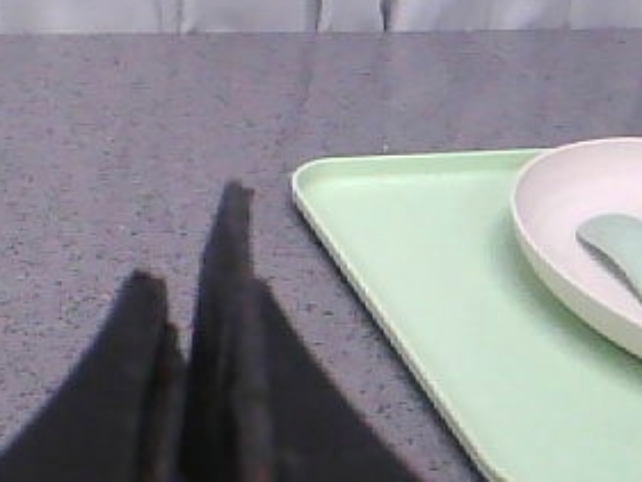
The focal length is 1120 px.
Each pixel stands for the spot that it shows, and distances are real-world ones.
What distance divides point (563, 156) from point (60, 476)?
1.836ft

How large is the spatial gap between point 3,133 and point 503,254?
0.283 meters

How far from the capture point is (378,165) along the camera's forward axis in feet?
2.051

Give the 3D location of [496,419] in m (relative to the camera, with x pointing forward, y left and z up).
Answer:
(0.452, -0.066, -0.067)

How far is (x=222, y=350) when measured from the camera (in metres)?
0.104

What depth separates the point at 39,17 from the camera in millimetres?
775

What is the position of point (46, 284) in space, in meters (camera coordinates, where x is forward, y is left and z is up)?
(0.496, 0.122, -0.020)

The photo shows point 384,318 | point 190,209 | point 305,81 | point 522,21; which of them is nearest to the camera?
point 384,318

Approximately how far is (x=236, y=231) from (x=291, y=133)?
1.834 ft

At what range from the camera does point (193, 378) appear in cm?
11.6

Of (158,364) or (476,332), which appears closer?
(158,364)

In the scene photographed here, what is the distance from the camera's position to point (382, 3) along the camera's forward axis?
87.7 cm

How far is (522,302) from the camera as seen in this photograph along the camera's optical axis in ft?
1.739

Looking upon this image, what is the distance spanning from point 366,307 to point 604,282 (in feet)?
0.376

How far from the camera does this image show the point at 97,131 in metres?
0.643

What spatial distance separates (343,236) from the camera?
22.16 inches

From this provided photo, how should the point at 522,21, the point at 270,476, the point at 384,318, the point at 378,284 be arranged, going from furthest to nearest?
the point at 522,21 → the point at 378,284 → the point at 384,318 → the point at 270,476

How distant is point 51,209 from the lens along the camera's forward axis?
1.823ft

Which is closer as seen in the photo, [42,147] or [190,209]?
[190,209]

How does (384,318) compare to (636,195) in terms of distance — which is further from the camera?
(636,195)

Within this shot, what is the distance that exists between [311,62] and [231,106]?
0.360 ft

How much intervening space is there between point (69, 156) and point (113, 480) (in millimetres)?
555

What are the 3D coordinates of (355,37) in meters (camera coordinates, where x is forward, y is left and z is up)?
(0.847, -0.027, 0.154)
